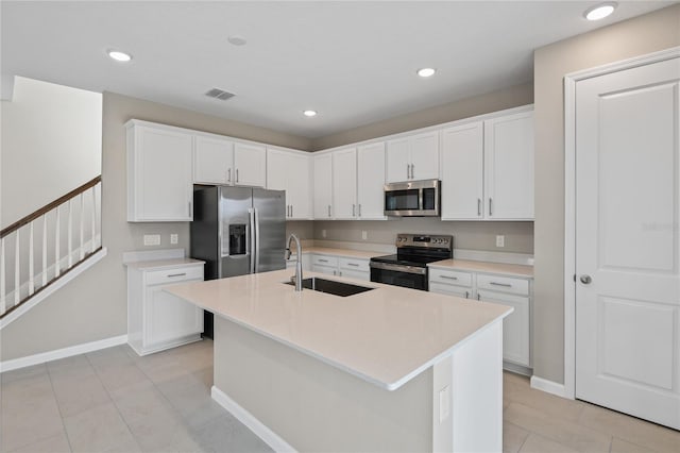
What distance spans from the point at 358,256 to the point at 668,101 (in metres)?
3.02

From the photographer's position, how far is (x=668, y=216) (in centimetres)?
214

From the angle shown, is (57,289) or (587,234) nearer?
(587,234)

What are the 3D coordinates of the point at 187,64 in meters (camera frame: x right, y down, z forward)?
(-1.32, -1.41, 2.96)

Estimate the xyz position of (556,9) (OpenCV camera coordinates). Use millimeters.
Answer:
(1378, -1385, 2170)

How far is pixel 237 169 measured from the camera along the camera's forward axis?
4.32 metres

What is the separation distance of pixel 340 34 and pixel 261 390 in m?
2.49

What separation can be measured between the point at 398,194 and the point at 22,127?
4.73 meters

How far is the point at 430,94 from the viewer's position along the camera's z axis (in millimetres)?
3703

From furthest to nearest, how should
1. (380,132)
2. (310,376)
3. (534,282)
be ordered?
(380,132) > (534,282) > (310,376)

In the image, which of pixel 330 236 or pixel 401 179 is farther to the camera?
pixel 330 236

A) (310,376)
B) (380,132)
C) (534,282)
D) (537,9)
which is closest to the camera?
(310,376)

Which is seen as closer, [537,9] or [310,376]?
[310,376]

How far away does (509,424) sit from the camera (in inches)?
87.4

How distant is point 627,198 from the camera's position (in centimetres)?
229

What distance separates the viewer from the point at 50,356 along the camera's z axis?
10.8 feet

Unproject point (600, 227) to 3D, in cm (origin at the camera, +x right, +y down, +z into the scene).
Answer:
(183, 0, 238)

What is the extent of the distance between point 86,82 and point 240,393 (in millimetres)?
3265

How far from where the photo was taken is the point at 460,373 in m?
1.47

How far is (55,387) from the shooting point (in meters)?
2.77

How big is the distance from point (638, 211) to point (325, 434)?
94.6 inches

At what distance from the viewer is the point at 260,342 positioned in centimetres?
209

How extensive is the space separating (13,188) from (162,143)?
84.4 inches
